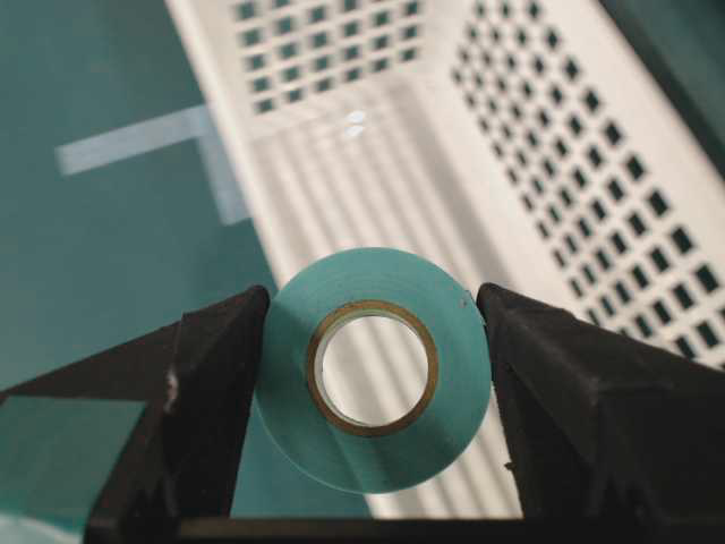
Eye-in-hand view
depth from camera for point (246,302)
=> Roughly 5.5 in.
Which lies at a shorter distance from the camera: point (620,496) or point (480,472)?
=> Point (620,496).
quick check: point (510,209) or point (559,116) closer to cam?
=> Point (559,116).
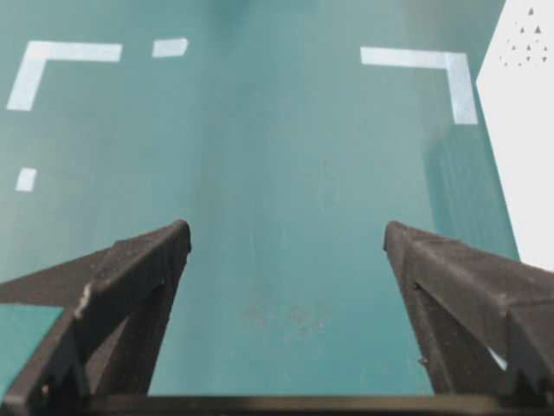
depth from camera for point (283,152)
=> Roughly 15.9 in.
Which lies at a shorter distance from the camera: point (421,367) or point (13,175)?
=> Point (421,367).
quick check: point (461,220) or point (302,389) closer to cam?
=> Point (302,389).
